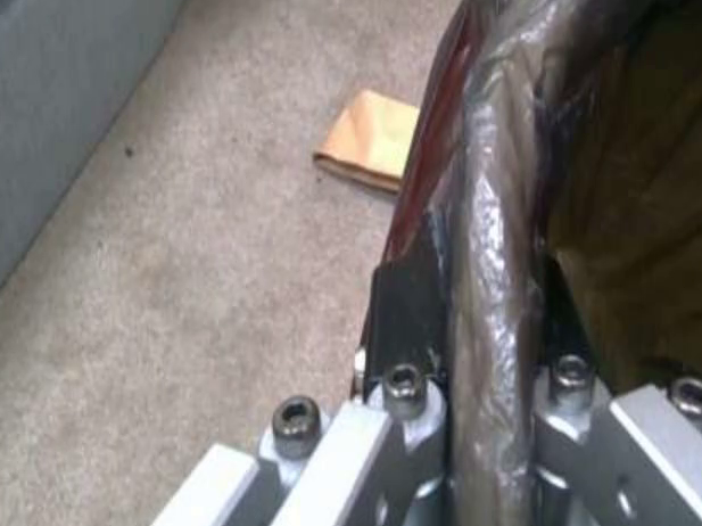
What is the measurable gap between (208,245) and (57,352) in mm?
165

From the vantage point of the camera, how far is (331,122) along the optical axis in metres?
0.765

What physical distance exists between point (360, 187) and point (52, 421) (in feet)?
1.200

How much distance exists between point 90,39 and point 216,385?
34.6 centimetres

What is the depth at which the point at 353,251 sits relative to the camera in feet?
2.103

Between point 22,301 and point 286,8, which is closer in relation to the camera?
point 22,301

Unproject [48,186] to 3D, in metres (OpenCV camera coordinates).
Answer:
(-0.327, -0.064, 0.638)

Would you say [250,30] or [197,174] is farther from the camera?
[250,30]

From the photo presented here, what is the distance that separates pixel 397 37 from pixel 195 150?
0.355 meters

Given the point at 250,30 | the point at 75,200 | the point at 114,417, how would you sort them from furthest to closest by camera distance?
1. the point at 250,30
2. the point at 75,200
3. the point at 114,417

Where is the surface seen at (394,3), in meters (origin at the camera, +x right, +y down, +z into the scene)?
(0.074, -0.332, 0.937)

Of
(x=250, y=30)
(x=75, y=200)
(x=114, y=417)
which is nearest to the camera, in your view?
(x=114, y=417)

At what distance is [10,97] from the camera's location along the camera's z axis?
562 millimetres

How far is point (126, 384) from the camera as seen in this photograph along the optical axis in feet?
1.822

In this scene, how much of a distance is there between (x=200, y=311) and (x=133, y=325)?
2.53 inches

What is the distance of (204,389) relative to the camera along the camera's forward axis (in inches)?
21.99

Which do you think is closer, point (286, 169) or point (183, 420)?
point (183, 420)

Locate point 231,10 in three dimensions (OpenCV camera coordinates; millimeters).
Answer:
(-190, -304, 904)

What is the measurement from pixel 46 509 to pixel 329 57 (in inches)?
22.24

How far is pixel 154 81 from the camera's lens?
0.796 metres

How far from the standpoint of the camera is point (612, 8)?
120mm

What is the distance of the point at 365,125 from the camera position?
68.1cm

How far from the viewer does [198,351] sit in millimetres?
578
